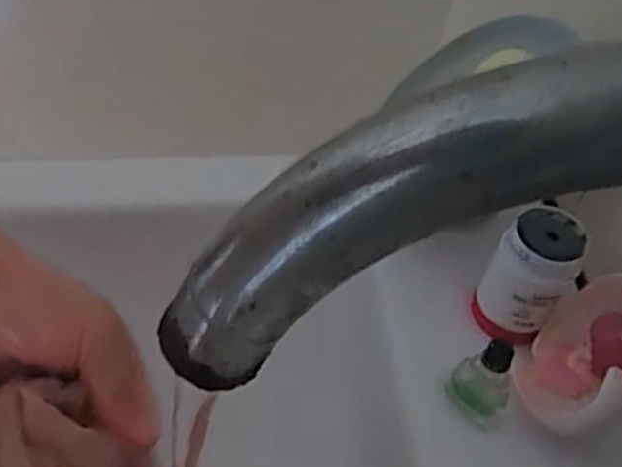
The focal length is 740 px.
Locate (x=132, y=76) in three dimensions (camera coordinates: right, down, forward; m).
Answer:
(-0.149, -0.131, 0.605)

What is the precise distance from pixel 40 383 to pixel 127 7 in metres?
0.35

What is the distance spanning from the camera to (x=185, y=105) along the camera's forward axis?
0.62 metres

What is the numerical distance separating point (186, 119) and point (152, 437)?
0.37 meters

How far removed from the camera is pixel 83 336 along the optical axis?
320mm

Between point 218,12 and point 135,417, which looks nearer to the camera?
point 135,417

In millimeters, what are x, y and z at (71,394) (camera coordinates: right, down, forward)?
(-100, 67, 306)

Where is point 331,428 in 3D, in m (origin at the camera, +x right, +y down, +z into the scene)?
(0.010, 0.099, 0.381)

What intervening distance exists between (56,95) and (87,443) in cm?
38.6

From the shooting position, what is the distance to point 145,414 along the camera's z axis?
320mm

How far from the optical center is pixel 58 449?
0.941ft

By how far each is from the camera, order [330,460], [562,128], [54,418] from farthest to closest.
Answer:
[330,460] > [54,418] > [562,128]

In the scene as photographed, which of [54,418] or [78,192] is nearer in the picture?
[54,418]

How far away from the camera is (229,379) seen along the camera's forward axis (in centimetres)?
15.1

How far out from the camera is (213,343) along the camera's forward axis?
142 mm

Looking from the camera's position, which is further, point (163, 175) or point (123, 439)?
point (163, 175)

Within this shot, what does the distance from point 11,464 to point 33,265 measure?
0.272 ft

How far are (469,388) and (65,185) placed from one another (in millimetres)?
240

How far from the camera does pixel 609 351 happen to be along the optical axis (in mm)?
320

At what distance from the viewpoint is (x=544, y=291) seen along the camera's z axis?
0.34 metres

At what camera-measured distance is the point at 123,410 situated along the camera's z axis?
0.32m

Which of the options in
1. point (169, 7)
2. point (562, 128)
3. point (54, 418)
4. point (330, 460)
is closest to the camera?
point (562, 128)
